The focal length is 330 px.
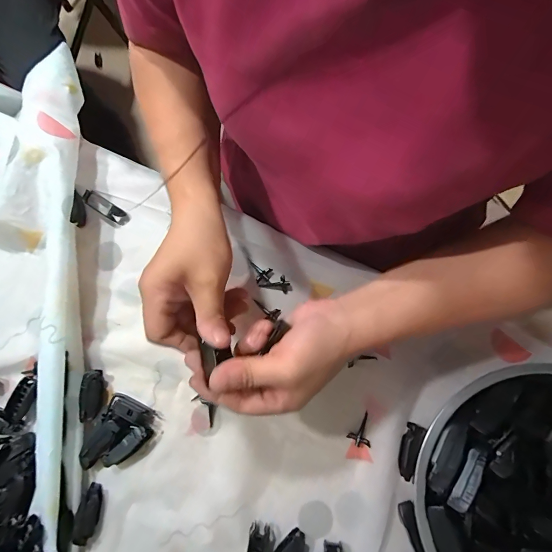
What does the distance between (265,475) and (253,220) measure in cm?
25.4

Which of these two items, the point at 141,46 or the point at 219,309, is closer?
the point at 219,309

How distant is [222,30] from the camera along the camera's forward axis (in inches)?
7.86

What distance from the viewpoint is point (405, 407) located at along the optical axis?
315mm

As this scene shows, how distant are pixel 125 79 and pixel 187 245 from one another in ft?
3.970

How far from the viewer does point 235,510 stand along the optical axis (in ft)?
0.982

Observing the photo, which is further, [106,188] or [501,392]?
[106,188]

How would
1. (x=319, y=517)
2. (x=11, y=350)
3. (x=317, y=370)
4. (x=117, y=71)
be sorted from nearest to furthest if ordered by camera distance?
(x=317, y=370) < (x=319, y=517) < (x=11, y=350) < (x=117, y=71)

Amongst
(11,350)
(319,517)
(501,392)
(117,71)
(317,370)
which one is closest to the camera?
(317,370)

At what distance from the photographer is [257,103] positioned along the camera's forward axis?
0.221m

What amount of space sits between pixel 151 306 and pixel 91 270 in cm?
17.7

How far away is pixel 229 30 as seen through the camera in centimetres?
19.7

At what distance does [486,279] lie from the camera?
0.781 feet

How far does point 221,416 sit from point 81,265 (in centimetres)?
22.2

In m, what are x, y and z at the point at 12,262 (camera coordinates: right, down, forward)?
(-0.293, -0.015, 0.358)

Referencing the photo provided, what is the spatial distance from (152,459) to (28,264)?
250 mm

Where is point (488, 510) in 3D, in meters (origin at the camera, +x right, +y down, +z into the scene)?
(0.159, 0.176, 0.247)

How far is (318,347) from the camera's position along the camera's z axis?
223mm

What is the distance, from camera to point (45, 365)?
0.980ft

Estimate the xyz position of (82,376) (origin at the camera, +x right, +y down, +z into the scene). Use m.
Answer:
(-0.197, 0.103, 0.325)

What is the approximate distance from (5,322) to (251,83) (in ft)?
1.154

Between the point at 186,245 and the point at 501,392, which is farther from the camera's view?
the point at 501,392

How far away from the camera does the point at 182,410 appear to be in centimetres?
32.6
